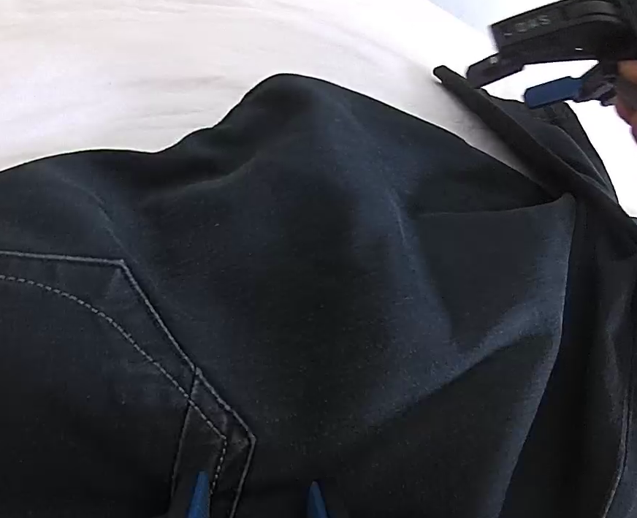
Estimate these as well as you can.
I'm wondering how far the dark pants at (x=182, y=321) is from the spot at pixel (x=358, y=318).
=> 4.8 cm
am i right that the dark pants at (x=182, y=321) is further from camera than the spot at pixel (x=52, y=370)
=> yes
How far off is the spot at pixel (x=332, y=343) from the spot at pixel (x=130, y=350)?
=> 5.4 cm
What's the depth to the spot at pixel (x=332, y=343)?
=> 12.0 cm
